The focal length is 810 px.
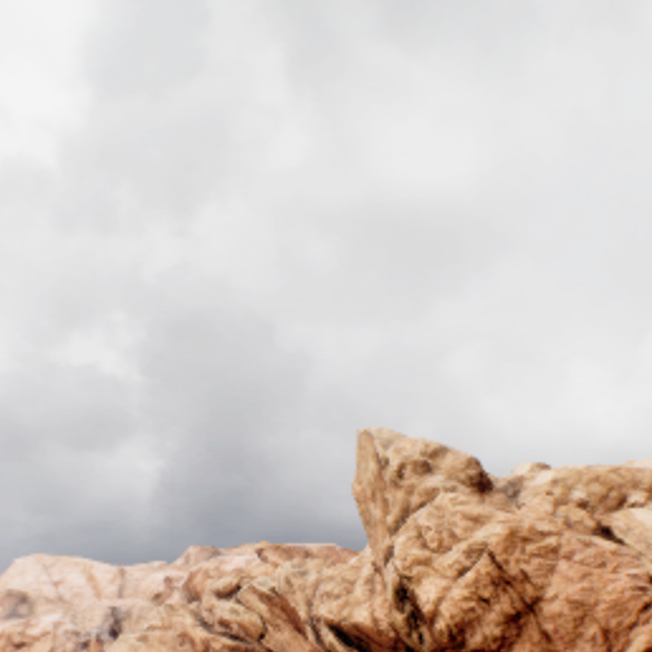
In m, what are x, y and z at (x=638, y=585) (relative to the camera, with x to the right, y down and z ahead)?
(23.72, 20.33, 61.44)

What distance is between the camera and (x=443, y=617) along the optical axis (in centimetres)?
6155

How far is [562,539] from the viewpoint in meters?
64.4

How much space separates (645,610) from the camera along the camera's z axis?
198 ft

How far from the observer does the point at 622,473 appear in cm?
7678

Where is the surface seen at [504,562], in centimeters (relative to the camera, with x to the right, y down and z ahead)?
(1379, 1889, 6201)

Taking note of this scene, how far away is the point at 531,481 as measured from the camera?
255 ft

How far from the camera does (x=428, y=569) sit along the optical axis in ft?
212

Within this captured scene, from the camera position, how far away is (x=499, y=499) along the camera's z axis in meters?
76.9

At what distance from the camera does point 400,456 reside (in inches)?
2981

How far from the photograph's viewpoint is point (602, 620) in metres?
59.7
